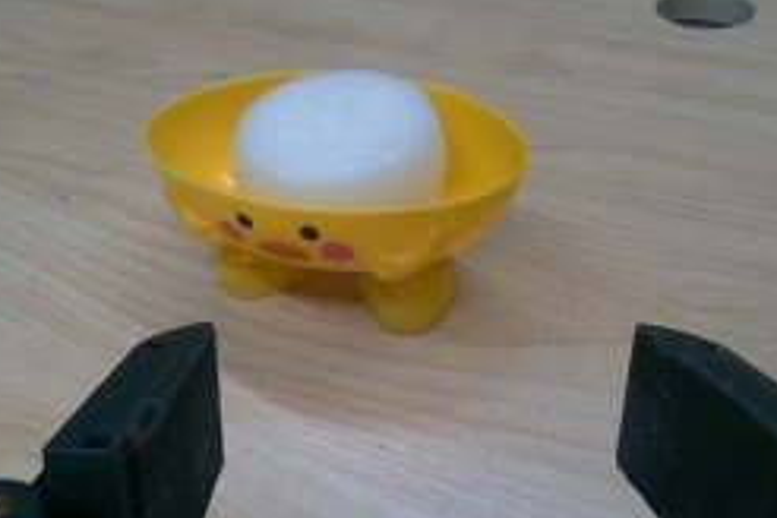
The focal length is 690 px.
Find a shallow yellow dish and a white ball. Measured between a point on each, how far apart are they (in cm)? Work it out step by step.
Shallow yellow dish: pixel (279, 241), depth ~ 20.3 cm
White ball: pixel (339, 143), depth ~ 19.6 cm
Offset across the image ~ 3.2 cm
Depth offset = 20.3 - 19.6 = 0.7 cm
Straight-line distance = sqrt(offset across the image**2 + depth offset**2) = sqrt(3.2**2 + 0.7**2) = 3.3 cm
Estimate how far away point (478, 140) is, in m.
0.219
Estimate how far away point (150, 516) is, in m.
0.072
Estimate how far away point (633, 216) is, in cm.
25.9
